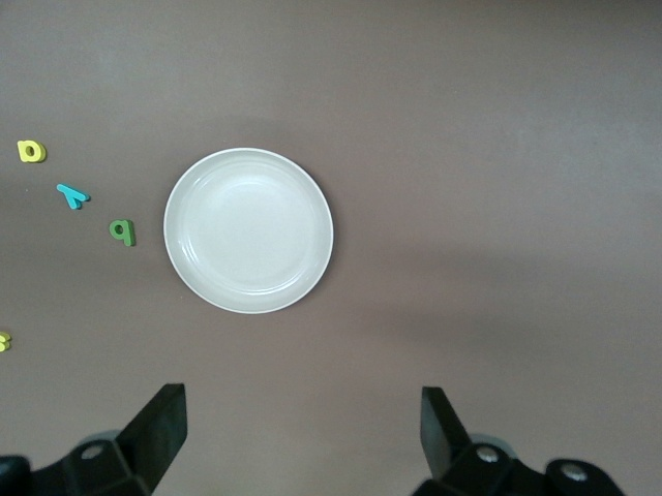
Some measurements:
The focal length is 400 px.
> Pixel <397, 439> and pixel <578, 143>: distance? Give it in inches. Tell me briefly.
That's roughly 17.8 inches.
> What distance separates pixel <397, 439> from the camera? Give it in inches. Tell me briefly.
The camera is 22.1 inches from pixel <397, 439>.
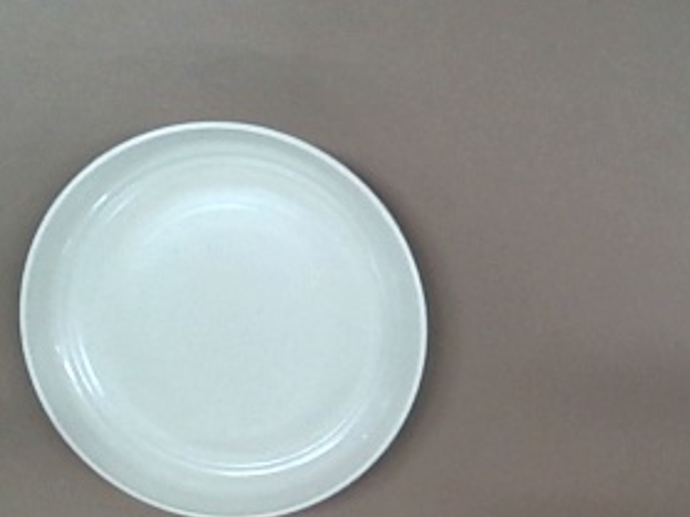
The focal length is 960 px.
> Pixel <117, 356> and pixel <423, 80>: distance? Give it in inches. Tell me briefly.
That's roughly 8.1 inches.
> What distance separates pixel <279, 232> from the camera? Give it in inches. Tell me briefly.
The camera is 19.1 inches from pixel <279, 232>.
